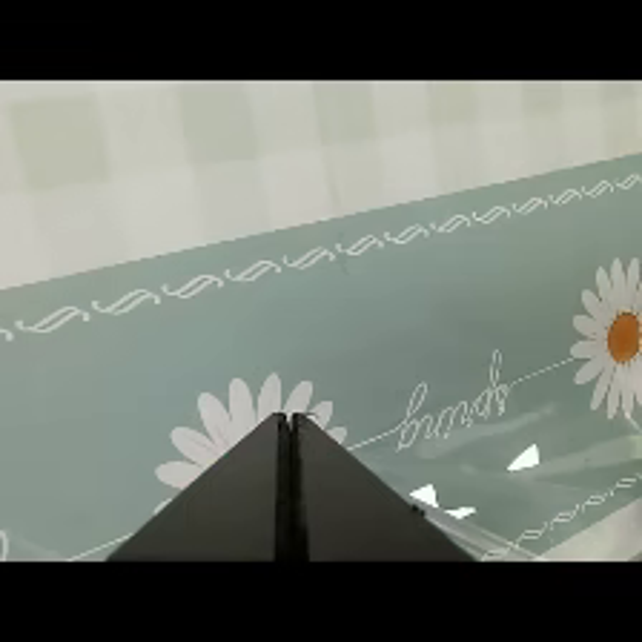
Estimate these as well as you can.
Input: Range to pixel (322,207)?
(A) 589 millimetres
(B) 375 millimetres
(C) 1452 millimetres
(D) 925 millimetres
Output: (B)
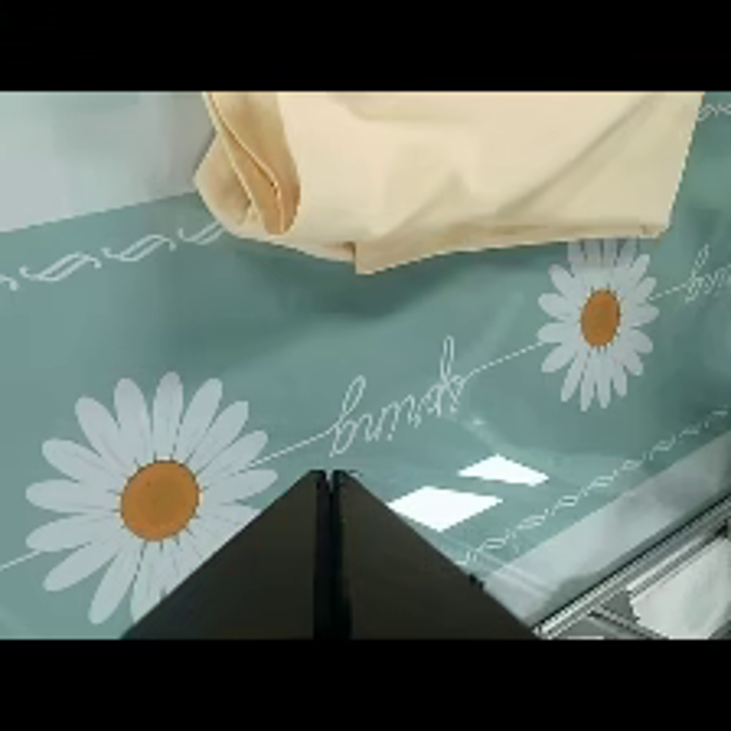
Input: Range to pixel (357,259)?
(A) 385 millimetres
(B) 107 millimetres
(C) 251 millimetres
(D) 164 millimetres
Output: (A)
